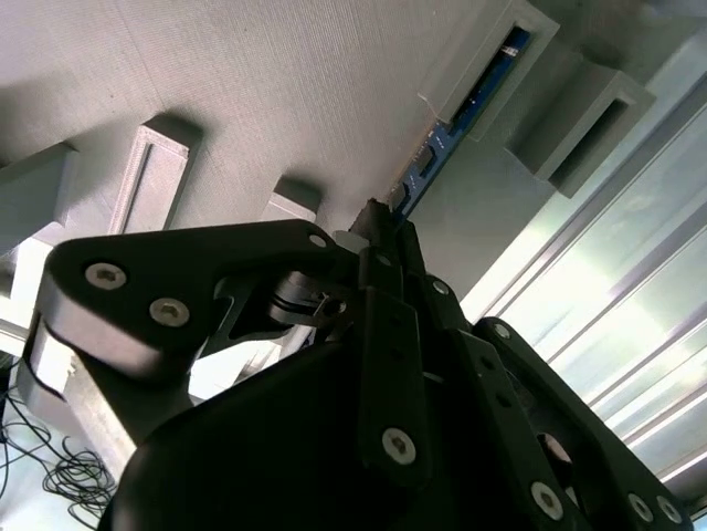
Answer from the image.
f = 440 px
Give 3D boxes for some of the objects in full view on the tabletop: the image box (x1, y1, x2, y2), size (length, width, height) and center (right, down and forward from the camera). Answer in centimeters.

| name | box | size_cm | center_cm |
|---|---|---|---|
| gray rectangular plastic block | [509, 61, 654, 197] | [3.4, 1.8, 2.3] | [6.9, -4.3, 13.5] |

